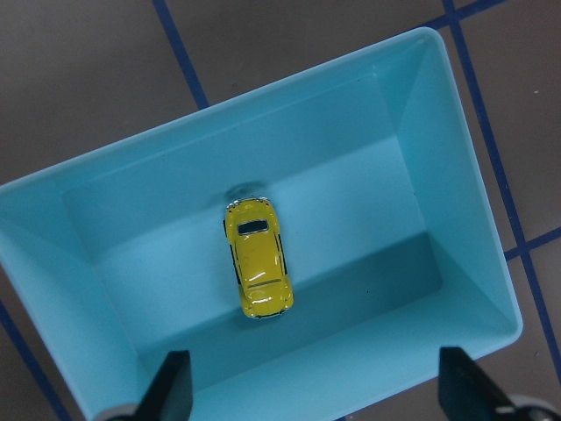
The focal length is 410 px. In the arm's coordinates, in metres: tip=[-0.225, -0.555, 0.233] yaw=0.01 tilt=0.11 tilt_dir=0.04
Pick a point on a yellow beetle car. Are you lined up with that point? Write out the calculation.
Yellow beetle car: pixel (252, 230)
Spot straight below the gripper: (272, 260)
Error right in the picture ≈ -0.017 m
Error up in the picture ≈ 0.027 m
Picture right, in the arm's axes = (cos(yaw), sin(yaw)) = (cos(0.01), sin(0.01)) = (1.000, 0.010)
Picture up, in the arm's axes = (-sin(yaw), cos(yaw)) = (-0.010, 1.000)
Move = error right × picture right + error up × picture up = -0.017 × (1.000, 0.010) + 0.027 × (-0.010, 1.000) = (-0.017, 0.027) m
Target = tip + move = (-0.225, -0.555) + (-0.017, 0.027) = (-0.242, -0.528) m
Length of the move = √((-0.017)² + 0.027²) = 0.032 m
Lined up (within 0.02 m)? 0.032 ≥ 0.02, so no
